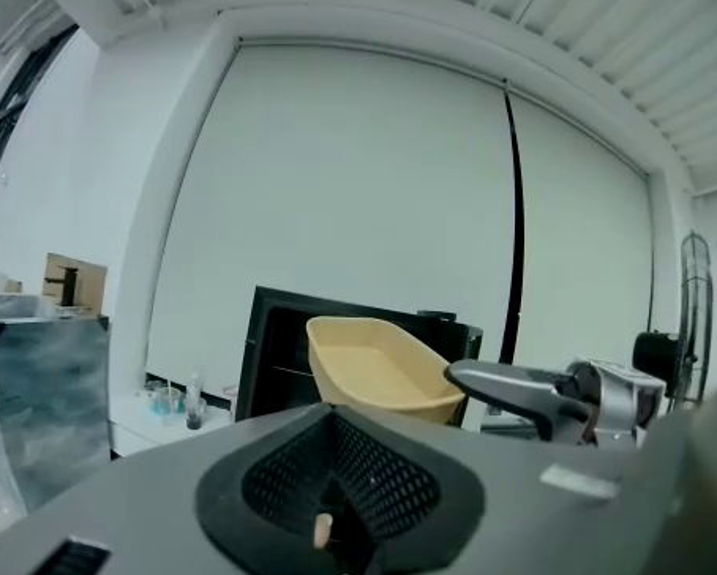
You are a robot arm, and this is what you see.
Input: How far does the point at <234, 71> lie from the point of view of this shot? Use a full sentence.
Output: The distance between the camera and the point at <234, 71> comes out to 103.9 centimeters.
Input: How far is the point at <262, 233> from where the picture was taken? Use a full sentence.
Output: By my estimate, the point at <262, 233> is 101.2 centimeters from the camera.
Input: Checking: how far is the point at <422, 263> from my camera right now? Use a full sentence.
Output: The distance from the camera to the point at <422, 263> is 108.8 centimeters.
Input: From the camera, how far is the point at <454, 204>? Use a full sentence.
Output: From where the picture was taken, the point at <454, 204> is about 112.7 centimeters away.
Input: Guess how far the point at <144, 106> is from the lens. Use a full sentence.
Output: By my estimate, the point at <144, 106> is 75.3 centimeters from the camera.
